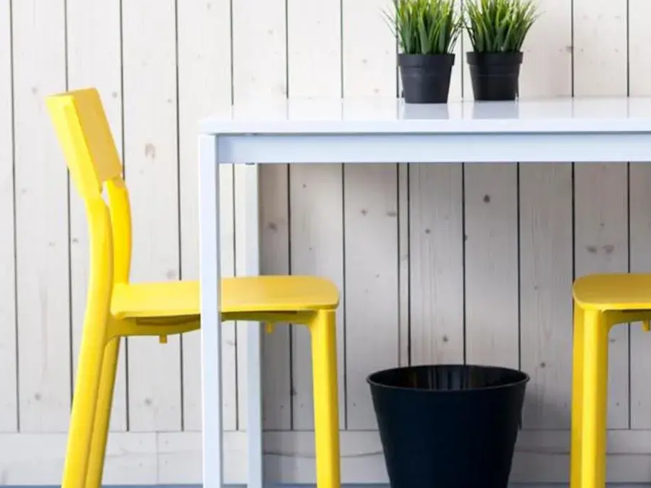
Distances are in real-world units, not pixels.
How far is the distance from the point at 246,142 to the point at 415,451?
0.75 m

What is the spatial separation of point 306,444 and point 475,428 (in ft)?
1.66

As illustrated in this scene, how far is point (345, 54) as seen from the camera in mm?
3280

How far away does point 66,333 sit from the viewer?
11.1 ft

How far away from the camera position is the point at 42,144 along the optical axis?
3.36 m

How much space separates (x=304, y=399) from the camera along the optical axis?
3360mm

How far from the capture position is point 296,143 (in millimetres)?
2594

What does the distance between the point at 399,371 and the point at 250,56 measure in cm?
72

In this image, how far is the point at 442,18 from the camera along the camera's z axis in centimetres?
296

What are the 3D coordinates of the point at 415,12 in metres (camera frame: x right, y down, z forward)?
(0.17, -0.44, 2.97)

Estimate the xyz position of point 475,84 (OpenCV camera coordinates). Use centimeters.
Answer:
(29, -31, 304)

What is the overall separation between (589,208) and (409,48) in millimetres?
577

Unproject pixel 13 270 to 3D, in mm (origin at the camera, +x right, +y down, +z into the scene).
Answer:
(-652, 55, 3391)

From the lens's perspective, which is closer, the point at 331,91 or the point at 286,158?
the point at 286,158

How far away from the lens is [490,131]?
2.54 metres

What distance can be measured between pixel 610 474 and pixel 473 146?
1052 millimetres

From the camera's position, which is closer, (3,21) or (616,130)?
(616,130)

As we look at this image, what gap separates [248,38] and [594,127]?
100 cm

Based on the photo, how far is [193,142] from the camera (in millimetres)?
3336

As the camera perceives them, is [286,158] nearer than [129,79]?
Yes

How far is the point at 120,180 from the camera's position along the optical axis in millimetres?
3098
